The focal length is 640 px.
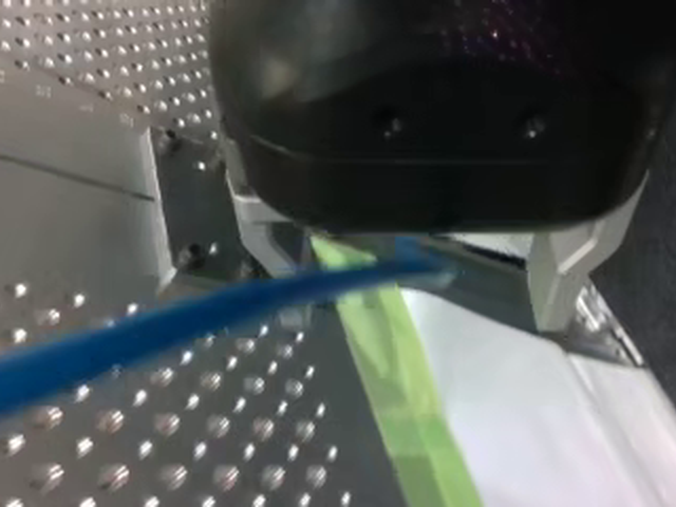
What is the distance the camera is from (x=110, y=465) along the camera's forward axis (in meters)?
0.207

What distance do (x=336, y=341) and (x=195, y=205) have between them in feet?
0.313

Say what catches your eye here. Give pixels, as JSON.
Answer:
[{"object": "blue cable", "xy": [134, 343]}]

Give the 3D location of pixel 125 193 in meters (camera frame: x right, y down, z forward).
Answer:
(-0.097, -0.027, 0.301)

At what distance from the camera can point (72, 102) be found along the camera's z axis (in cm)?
32.4

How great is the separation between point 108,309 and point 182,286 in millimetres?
38

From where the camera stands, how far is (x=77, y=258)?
0.258 m

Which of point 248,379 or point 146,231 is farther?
point 146,231

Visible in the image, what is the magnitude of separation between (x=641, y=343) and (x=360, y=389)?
344mm

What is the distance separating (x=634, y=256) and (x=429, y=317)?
0.288 meters

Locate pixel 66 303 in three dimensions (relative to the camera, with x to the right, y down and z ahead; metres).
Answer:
(-0.099, 0.018, 0.241)

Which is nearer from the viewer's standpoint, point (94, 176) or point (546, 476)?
point (94, 176)

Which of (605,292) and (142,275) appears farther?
(605,292)

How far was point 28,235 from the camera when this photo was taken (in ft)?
0.828

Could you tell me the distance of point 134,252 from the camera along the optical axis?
27.8cm

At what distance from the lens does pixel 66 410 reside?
0.212 m

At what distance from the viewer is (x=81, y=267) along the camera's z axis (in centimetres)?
25.6

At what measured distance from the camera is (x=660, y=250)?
0.549 meters
